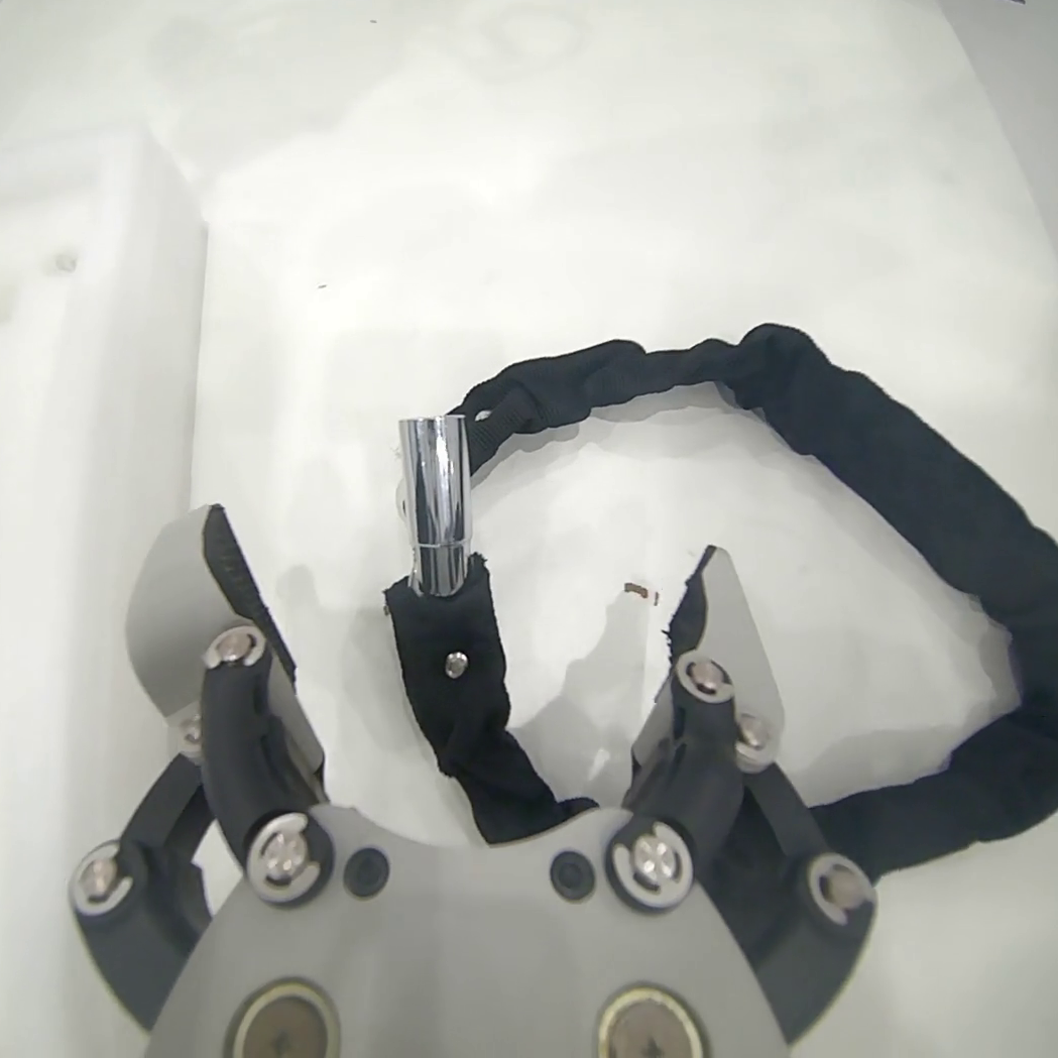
- For this image, determine the depth of the lock. No need to be exact. Don't use digits.
- fourteen centimetres
- Is the chrome cylinder more than 4 centimetres wide, edge to edge? Write 1 for yes and 0 for no.
- 0
- How long does the chrome cylinder measure from end to end? No need to be exact. Don't use digits.
- five centimetres
- I'd like the distance from the camera to the chrome cylinder. No need to be exact. Don't use digits.
- thirteen centimetres
